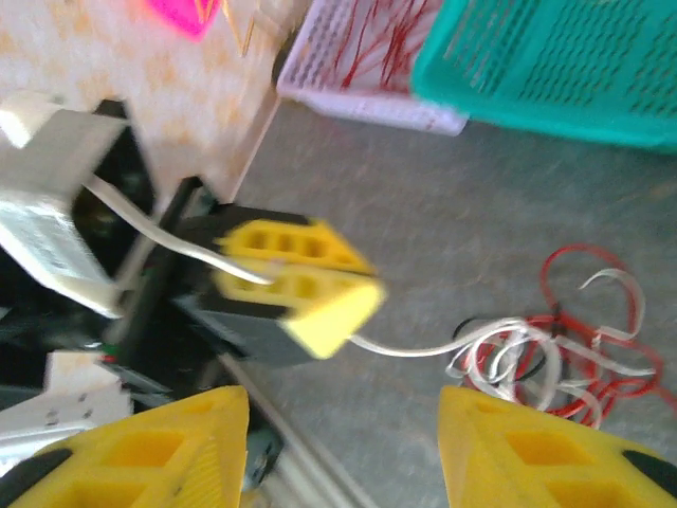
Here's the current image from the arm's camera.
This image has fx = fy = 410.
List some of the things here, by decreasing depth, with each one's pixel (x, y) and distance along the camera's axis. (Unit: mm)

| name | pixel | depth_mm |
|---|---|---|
| pink plastic object | [305, 77] | 557 |
| teal plastic basket | [593, 70] | 364 |
| red cable | [597, 251] | 329 |
| red wire | [606, 387] | 301 |

